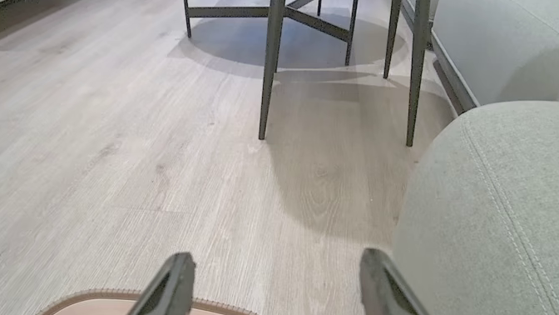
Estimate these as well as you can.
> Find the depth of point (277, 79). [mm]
Roughly 1383 millimetres from the viewpoint.
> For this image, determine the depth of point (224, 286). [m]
Roughly 0.661 metres.
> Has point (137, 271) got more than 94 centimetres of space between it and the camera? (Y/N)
N
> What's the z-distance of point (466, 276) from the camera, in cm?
It's 34.4 centimetres away.
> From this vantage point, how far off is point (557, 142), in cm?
38.2 centimetres.
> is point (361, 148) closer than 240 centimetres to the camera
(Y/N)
Y
